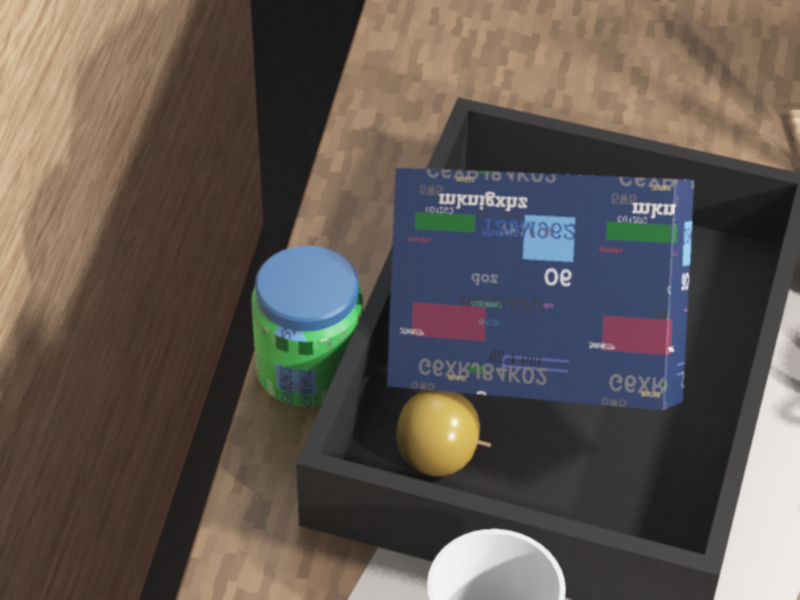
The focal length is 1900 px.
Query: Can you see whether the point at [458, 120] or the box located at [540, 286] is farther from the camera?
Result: the point at [458, 120]
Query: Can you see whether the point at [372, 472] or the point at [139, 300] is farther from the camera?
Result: the point at [139, 300]
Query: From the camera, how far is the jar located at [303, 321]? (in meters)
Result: 1.38 meters
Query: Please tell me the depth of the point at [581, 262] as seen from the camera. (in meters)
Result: 1.33 meters
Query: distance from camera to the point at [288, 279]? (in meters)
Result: 1.41 meters
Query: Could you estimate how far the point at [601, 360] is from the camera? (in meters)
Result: 1.33 meters
